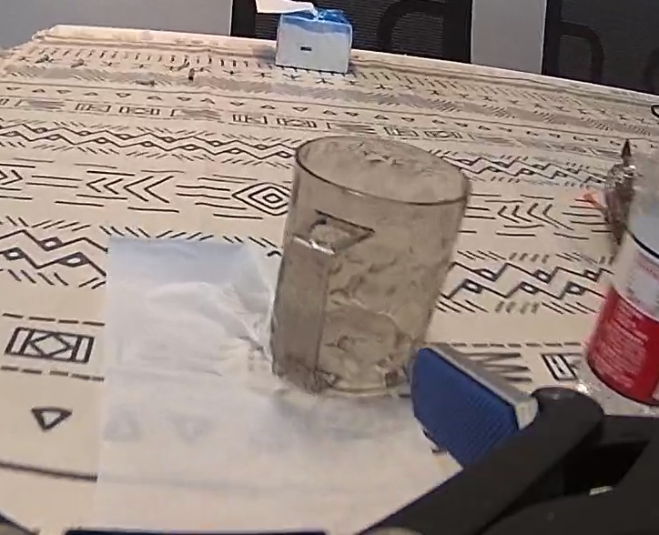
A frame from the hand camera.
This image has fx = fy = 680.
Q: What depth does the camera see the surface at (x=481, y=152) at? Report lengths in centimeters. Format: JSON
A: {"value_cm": 64.7}
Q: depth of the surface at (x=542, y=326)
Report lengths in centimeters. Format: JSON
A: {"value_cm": 37.0}
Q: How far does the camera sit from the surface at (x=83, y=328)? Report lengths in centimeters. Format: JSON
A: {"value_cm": 30.1}
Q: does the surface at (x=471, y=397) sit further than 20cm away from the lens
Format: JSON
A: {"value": false}
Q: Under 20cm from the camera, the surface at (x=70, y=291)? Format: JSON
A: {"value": false}
